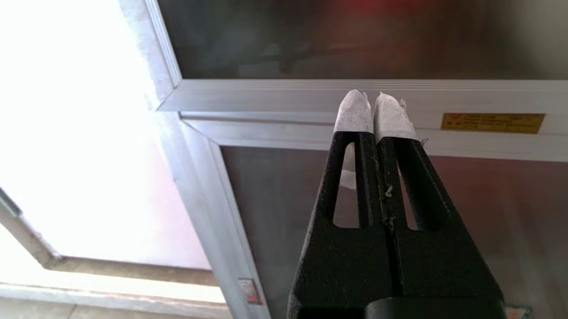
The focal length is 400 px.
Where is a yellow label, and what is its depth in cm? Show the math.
Location: (491, 121)
Edges: (441, 123), (542, 123)
Apparent span = 542 - 441 = 101 px
Actual span ~ 8.7 cm
Distance = focal length * actual span / apparent span = 400 * 8.7 / 101 = 34.5 cm
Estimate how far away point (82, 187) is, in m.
0.859
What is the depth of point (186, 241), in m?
0.951
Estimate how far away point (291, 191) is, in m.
0.454
